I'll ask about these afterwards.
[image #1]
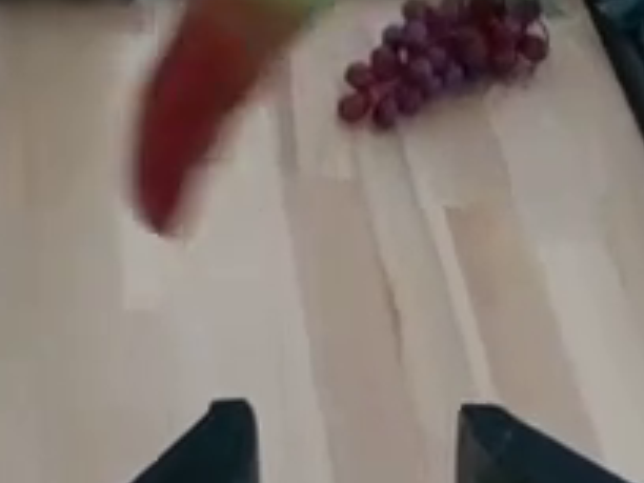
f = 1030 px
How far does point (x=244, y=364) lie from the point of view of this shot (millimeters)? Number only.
523
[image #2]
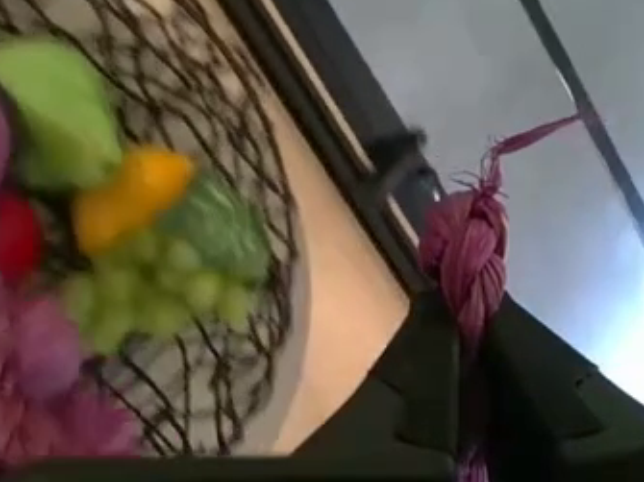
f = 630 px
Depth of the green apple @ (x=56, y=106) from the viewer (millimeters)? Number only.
302
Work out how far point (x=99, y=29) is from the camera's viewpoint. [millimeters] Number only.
348
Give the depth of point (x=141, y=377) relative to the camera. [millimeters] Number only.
371
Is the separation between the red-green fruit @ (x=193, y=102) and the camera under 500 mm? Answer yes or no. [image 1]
Yes.
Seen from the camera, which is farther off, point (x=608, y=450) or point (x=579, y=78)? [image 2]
point (x=579, y=78)
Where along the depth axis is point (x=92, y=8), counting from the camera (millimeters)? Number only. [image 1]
647
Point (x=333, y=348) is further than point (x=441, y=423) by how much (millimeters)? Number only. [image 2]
399
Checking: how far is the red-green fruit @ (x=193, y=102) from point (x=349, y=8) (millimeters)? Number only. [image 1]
451
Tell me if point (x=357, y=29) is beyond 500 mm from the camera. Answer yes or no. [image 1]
Yes.
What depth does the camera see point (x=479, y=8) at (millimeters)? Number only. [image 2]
1610
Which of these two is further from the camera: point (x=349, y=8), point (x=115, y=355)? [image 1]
point (x=349, y=8)
